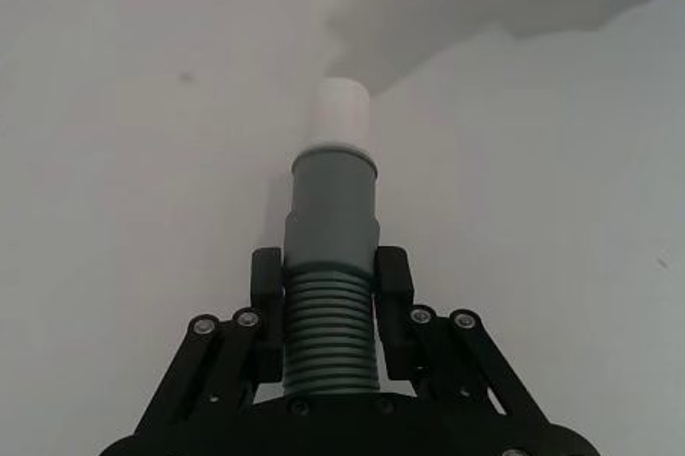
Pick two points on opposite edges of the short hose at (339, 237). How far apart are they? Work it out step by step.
True span ≈ 2.4 cm
Edges: (284, 237), (377, 237)
Span in the image = 377 − 284 = 93 px
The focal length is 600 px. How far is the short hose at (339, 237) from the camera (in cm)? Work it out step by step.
Distance from the camera = focal length × true span ÷ span in the image = 600 × 2.4 ÷ 93 = 15.5 cm
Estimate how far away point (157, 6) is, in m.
0.275
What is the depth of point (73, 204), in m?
0.196
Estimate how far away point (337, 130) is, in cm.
16.7
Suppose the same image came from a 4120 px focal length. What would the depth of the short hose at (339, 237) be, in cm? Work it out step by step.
Distance from the camera = focal length × true span ÷ span in the image = 4120 × 2.4 ÷ 93 = 106.3 cm
